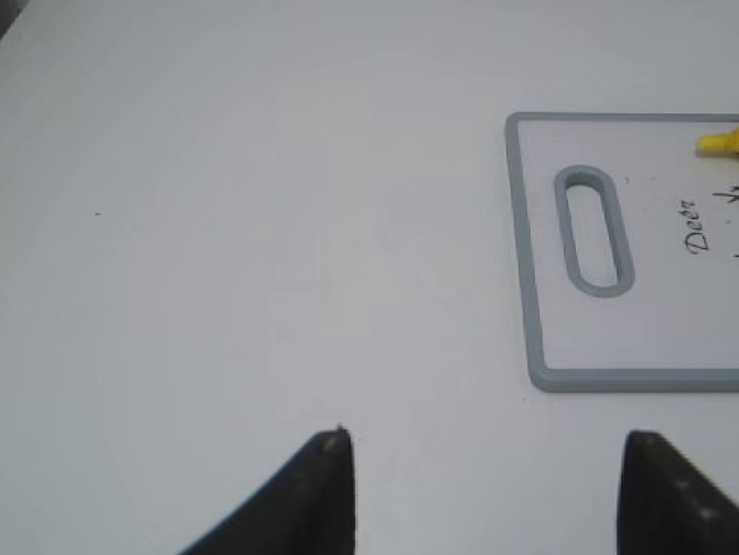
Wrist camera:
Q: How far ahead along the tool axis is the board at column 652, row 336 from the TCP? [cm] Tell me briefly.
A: Roughly 27.6 cm ahead of the tips.
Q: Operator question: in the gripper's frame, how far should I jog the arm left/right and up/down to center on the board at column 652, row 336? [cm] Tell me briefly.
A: Go 9.5 cm to the right and 9.5 cm down.
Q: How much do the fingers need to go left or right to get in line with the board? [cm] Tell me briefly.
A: It's 9.5 cm to the right.
